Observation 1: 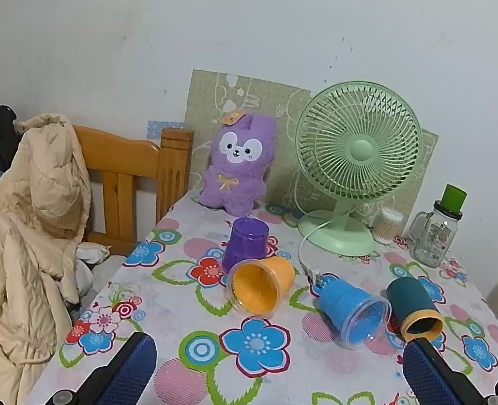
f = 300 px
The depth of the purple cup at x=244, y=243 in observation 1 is 16 in.
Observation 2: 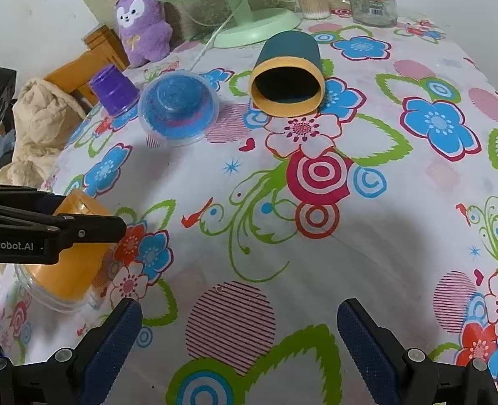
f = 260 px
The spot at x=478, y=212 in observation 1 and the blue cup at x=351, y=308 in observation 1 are 25 in apart.
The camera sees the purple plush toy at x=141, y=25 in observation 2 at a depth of 16 in.
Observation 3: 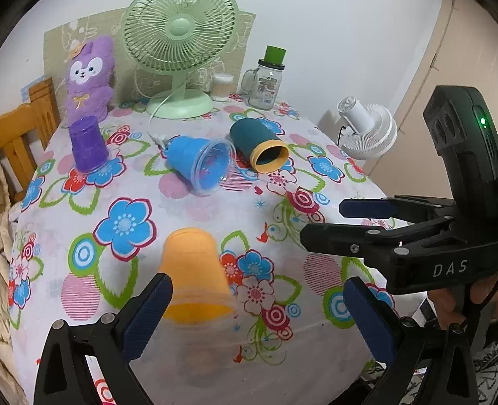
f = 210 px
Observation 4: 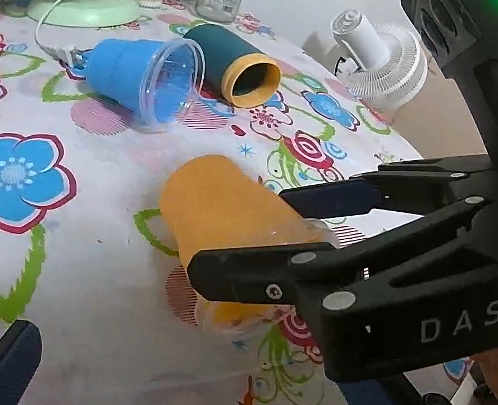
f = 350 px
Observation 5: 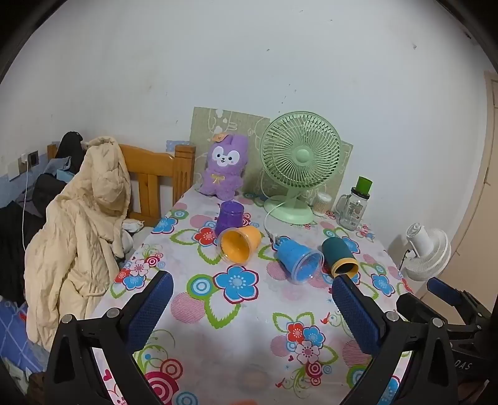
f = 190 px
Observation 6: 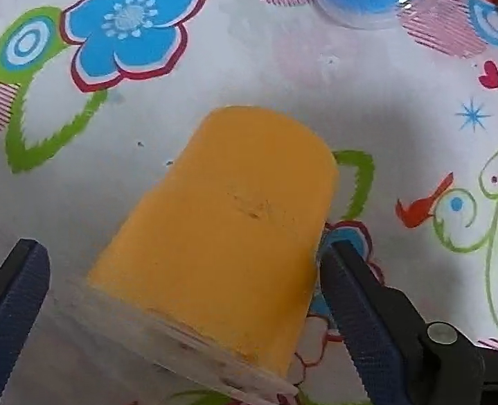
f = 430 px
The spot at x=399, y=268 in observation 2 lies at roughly 5 in from the camera.
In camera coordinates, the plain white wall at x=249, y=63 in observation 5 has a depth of 19 in.
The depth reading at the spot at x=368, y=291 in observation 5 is 14 in.
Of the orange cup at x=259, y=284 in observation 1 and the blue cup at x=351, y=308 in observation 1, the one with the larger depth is the orange cup.
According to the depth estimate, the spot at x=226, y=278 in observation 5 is 14 in from the camera.
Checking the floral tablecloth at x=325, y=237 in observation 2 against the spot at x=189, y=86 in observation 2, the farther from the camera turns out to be the spot at x=189, y=86 in observation 2.
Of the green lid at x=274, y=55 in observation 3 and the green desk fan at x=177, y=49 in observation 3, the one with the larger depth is the green lid.
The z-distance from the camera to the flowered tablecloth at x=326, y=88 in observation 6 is 7 in.
